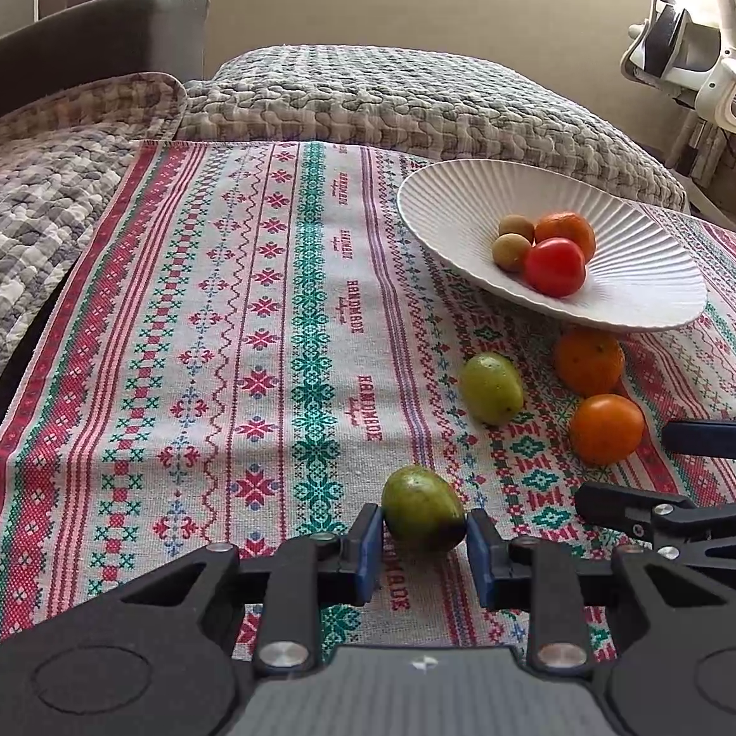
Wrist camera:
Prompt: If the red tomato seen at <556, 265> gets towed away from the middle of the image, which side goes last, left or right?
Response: left

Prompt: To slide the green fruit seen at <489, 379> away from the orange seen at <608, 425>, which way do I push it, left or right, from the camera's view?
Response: left

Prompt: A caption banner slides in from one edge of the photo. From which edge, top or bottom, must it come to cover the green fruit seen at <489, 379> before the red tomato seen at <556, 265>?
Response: bottom

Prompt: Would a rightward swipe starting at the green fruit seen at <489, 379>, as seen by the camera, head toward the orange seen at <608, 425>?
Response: yes

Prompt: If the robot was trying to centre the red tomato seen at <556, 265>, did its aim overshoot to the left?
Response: yes

